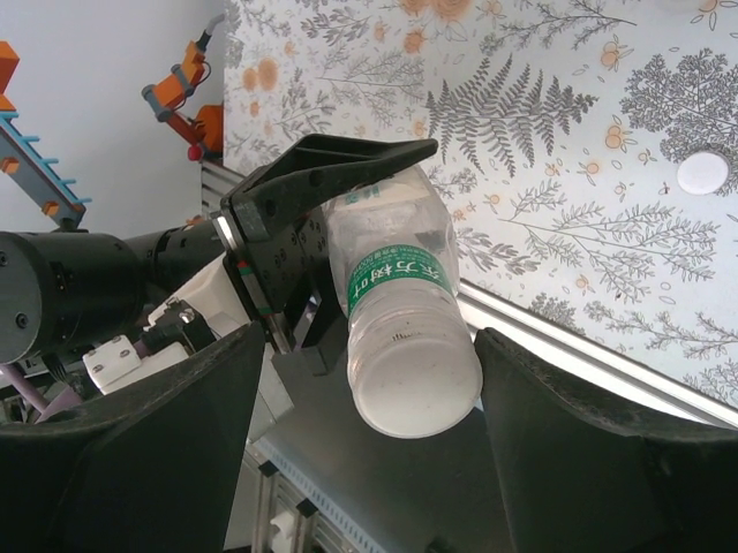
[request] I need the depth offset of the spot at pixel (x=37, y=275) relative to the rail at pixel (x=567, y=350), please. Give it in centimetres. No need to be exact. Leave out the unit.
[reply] -23
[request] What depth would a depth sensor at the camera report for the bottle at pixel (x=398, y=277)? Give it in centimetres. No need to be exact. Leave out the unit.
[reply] 16
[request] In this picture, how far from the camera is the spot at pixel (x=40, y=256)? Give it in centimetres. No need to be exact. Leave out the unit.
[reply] 19
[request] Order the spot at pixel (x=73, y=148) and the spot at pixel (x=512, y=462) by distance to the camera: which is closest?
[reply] spot at pixel (x=512, y=462)
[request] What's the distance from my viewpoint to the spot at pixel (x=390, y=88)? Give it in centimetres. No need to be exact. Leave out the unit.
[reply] 47
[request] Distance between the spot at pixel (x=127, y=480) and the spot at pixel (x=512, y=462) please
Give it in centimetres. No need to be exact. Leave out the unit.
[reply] 8
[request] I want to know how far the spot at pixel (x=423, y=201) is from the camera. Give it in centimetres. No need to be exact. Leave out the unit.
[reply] 20
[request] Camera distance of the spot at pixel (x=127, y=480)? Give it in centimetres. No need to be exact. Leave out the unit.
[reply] 7
